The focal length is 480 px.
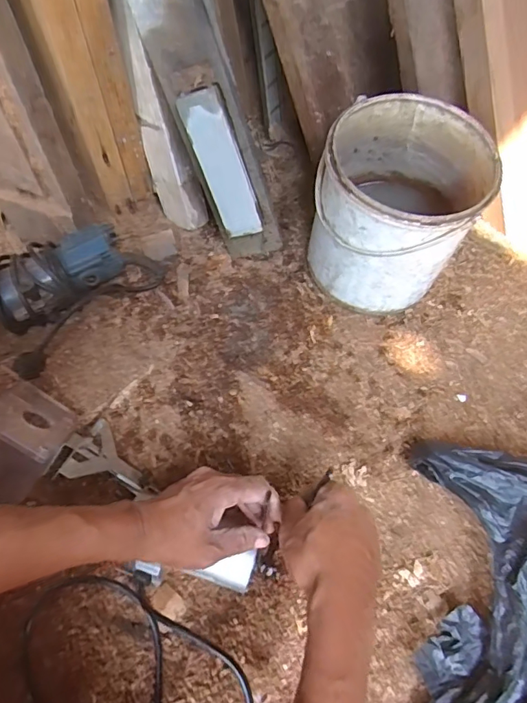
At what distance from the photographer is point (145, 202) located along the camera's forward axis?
733 mm

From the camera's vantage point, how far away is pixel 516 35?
0.568 meters

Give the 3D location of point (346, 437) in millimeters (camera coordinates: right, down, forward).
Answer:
(98, 101, 571)

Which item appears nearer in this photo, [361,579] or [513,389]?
[361,579]

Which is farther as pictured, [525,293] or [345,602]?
[525,293]

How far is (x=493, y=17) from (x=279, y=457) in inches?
21.36

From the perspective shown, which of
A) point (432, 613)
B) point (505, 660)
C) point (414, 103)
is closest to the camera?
point (505, 660)

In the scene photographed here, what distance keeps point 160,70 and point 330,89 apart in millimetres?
234

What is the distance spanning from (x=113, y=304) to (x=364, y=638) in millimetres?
498

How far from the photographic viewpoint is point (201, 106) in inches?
21.31

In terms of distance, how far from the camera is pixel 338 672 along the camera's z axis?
0.321m

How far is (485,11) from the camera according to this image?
1.693 ft

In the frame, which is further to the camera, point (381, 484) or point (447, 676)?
point (381, 484)

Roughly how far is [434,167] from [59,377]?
0.543 meters

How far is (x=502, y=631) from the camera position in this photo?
1.484 ft

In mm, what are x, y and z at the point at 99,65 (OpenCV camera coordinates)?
(-186, -325, 549)

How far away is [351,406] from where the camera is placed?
1.926 feet

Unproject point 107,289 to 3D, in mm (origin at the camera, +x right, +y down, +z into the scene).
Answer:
(-211, -85, 656)

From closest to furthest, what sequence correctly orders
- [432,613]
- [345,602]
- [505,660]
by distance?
[345,602] < [505,660] < [432,613]

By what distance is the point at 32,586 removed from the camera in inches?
20.85

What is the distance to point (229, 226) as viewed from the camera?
63.3 centimetres

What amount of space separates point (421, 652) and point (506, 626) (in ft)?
0.270

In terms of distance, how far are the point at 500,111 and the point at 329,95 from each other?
21.6 centimetres
